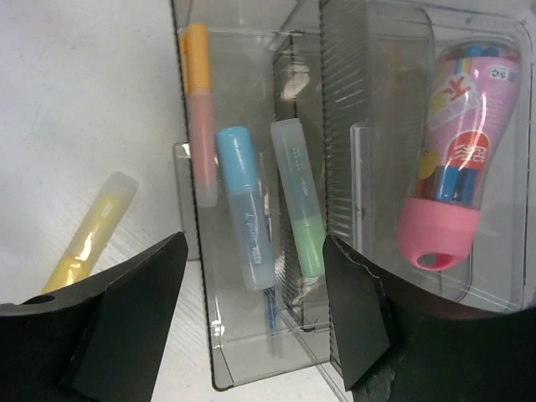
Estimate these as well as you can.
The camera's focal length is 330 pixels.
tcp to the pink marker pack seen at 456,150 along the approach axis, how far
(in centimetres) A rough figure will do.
about 6 cm

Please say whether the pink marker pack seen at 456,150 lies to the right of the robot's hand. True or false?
true

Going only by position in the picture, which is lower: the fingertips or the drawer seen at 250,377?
the drawer seen at 250,377

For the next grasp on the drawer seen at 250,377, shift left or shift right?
left

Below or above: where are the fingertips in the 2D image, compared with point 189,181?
below

